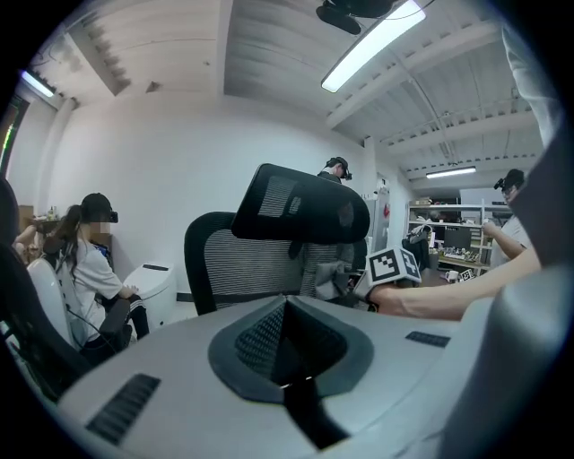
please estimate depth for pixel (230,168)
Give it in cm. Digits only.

190.8

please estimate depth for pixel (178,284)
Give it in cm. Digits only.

182.4

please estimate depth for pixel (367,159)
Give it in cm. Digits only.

290.7

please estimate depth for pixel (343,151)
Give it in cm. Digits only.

270.7

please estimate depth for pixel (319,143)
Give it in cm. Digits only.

245.5

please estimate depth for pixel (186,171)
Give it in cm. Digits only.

166.6

